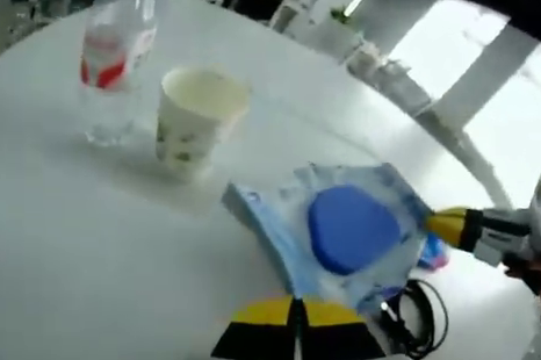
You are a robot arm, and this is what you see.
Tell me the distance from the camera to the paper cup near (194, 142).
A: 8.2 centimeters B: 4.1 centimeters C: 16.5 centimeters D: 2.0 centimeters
C: 16.5 centimeters
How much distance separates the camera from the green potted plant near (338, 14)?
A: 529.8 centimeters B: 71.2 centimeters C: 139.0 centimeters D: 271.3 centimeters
D: 271.3 centimeters
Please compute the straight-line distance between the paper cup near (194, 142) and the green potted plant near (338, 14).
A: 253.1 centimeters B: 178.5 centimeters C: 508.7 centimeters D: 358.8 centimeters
D: 358.8 centimeters
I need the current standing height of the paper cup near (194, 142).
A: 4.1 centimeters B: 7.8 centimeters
B: 7.8 centimeters
